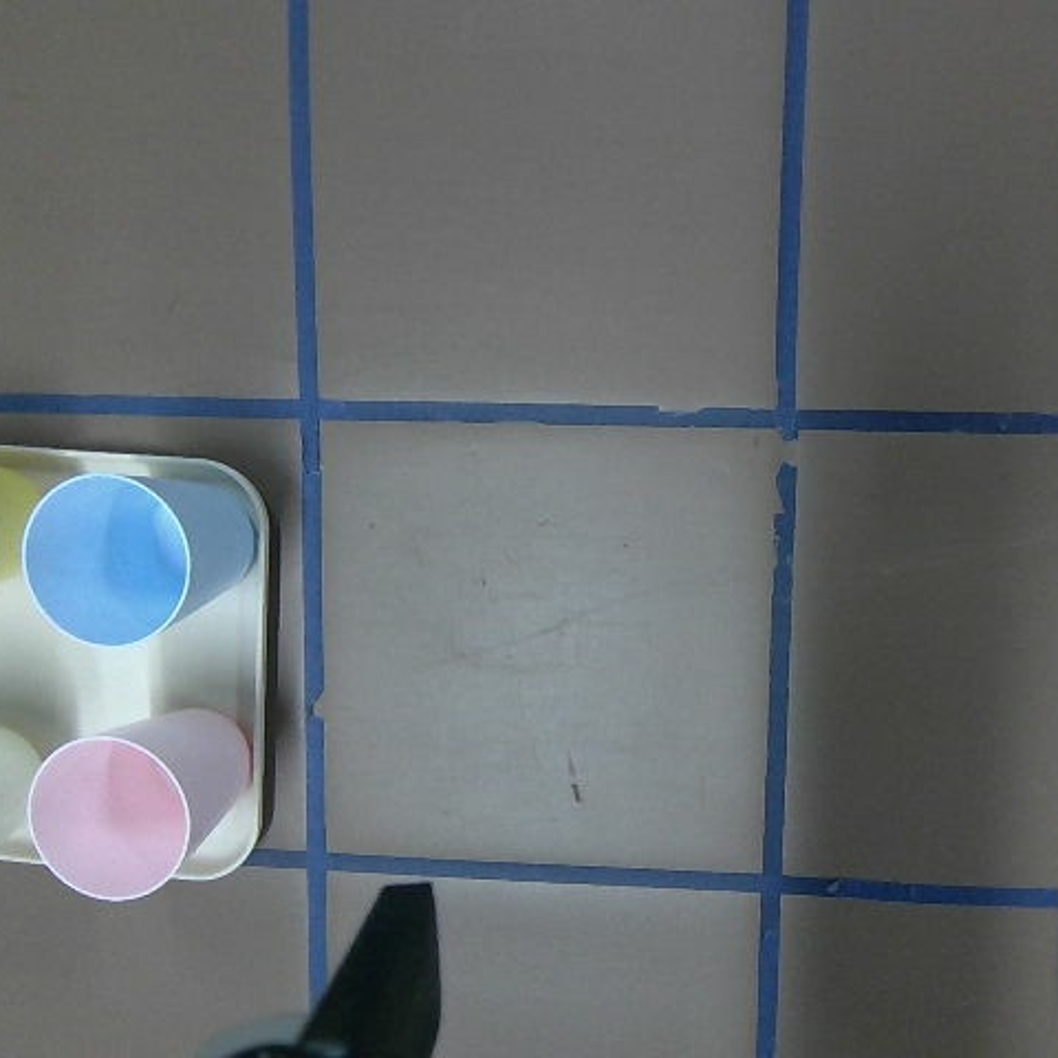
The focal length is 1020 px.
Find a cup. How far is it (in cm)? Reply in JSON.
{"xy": [126, 799], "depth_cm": 51.2}
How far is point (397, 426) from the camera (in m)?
0.516
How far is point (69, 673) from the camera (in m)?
0.543
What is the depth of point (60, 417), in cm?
52.8
